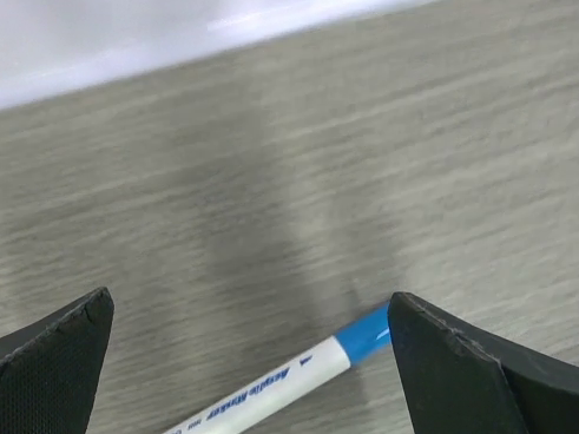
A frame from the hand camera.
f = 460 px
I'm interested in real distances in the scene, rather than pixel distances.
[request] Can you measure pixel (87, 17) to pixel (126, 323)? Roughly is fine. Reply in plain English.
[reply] A straight line from pixel (87, 17) to pixel (126, 323) would be 0.12 m long.
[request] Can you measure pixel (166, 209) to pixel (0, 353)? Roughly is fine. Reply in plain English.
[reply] A straight line from pixel (166, 209) to pixel (0, 353) would be 0.10 m long.
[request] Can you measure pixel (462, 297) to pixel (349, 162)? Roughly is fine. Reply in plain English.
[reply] A straight line from pixel (462, 297) to pixel (349, 162) would be 0.07 m long.
